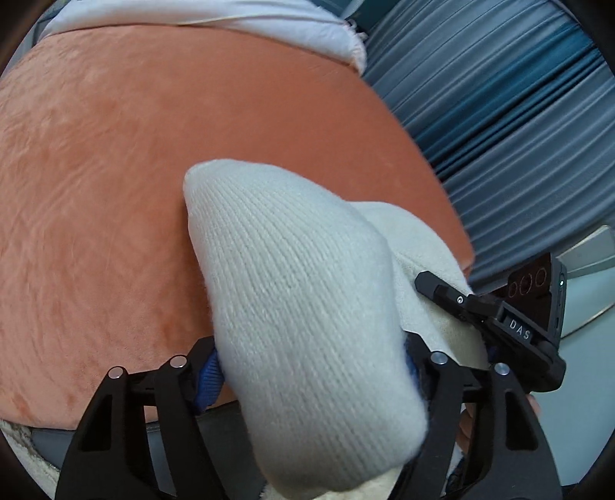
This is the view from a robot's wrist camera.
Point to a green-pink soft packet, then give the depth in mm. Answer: not in this picture
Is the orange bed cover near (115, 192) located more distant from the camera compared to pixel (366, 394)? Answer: yep
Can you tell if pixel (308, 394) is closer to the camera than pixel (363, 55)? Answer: yep
